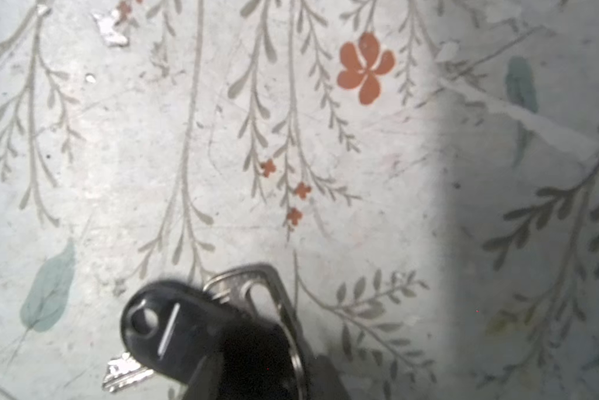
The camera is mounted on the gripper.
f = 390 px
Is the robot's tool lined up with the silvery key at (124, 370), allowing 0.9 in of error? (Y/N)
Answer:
N
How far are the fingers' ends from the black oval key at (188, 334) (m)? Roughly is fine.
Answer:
0.02 m in a straight line.
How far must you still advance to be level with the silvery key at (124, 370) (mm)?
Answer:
Around 8 mm to go.
